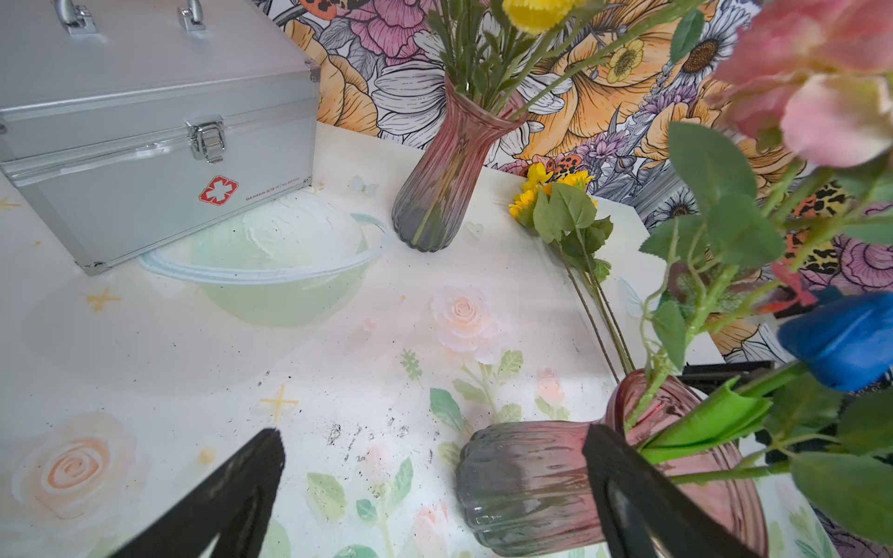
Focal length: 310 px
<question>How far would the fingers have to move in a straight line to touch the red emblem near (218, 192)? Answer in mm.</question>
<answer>Estimated at 362 mm.</answer>
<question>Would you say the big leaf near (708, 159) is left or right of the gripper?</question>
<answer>That's right.</answer>
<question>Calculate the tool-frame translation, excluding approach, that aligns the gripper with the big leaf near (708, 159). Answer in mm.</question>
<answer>Shift 118 mm to the right and 67 mm up.</answer>
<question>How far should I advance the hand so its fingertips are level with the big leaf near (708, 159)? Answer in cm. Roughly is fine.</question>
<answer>About 8 cm.</answer>
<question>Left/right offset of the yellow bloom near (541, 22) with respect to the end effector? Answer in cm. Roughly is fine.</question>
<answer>About 5 cm to the right, I think.</answer>
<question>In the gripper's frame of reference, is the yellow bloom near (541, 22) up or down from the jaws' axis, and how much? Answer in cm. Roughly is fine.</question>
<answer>Shift 12 cm up.</answer>
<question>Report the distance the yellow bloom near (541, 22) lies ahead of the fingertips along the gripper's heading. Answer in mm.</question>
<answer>About 133 mm along the axis.</answer>
